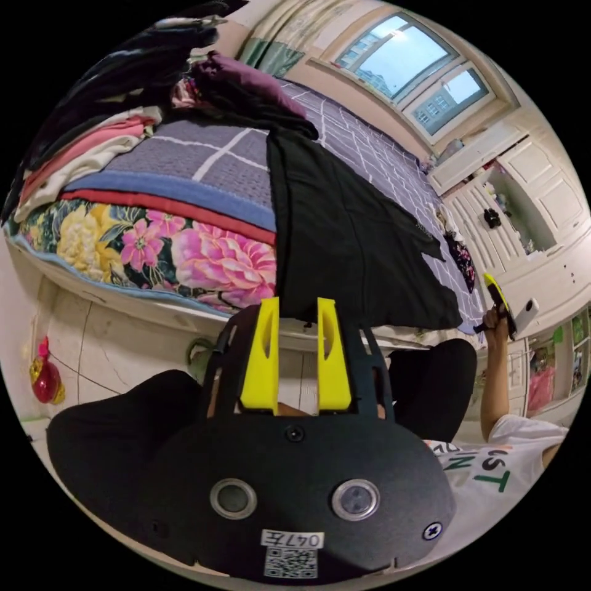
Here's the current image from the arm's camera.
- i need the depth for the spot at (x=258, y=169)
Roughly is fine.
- Estimated at 0.20 m.
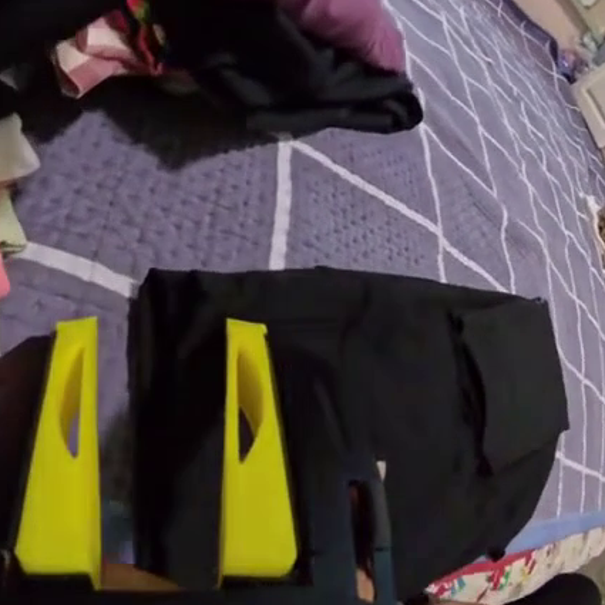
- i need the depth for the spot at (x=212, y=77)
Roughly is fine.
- Estimated at 0.17 m.
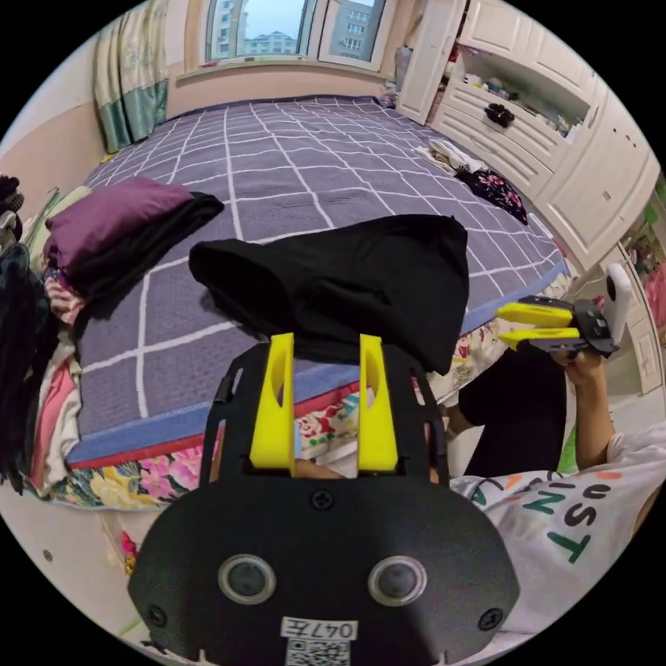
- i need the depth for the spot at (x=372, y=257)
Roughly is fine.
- Estimated at 0.35 m.
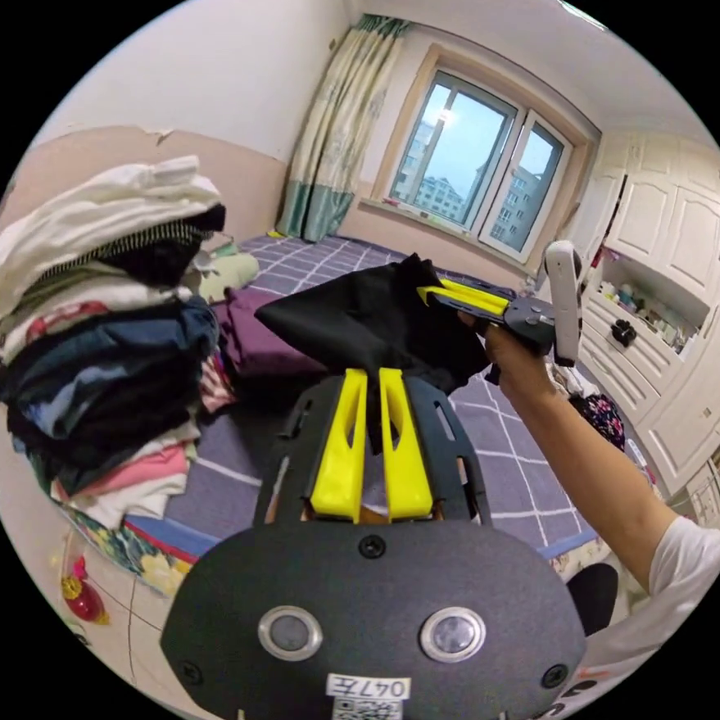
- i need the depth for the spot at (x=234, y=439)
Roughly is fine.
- Estimated at 0.33 m.
